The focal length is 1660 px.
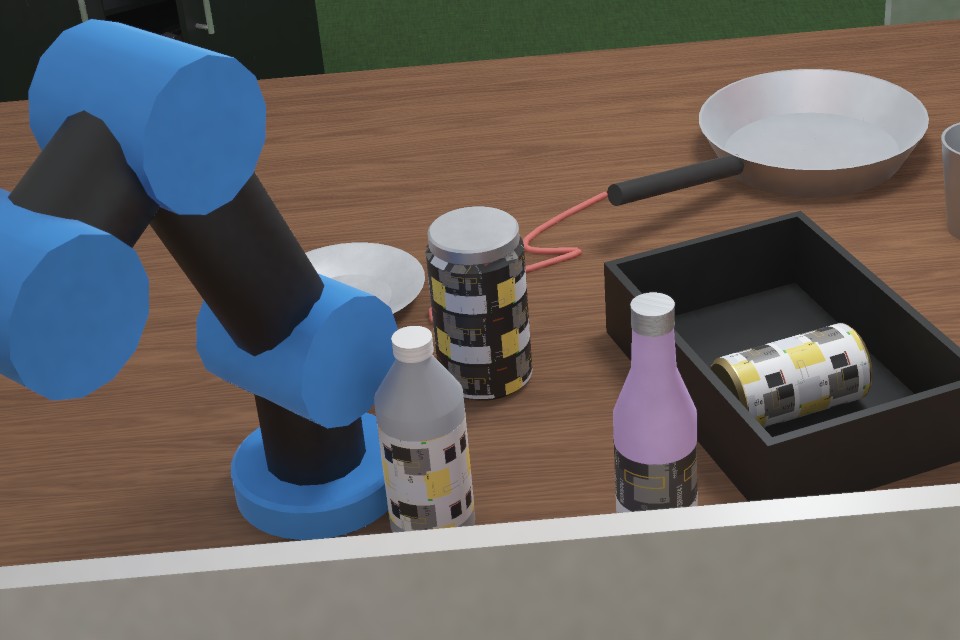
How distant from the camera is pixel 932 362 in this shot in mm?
1371

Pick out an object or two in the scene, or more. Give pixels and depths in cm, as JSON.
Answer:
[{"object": "jar", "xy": [480, 301], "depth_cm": 139.3}, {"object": "can", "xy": [798, 374], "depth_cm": 135.5}]

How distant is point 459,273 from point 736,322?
0.962 feet

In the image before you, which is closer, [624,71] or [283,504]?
[283,504]

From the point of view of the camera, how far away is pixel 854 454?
129.0 centimetres

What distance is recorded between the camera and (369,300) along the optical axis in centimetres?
125.2

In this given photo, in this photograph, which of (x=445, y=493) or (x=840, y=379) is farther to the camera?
(x=840, y=379)

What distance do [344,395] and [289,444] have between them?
0.07 m

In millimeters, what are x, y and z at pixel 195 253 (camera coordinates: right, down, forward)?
(-197, -46, 1151)

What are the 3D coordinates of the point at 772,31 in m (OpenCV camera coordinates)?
(0.636, -0.627, 3.615)

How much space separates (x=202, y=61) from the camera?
104.8cm

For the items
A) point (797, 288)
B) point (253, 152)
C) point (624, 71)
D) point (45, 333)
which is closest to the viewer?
point (45, 333)

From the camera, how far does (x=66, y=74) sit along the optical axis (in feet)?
3.53

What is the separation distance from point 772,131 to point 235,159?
888 millimetres

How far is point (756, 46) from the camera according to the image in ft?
6.67

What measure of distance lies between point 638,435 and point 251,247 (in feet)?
0.99

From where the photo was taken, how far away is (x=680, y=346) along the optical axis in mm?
1371

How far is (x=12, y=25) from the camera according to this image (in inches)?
116.42
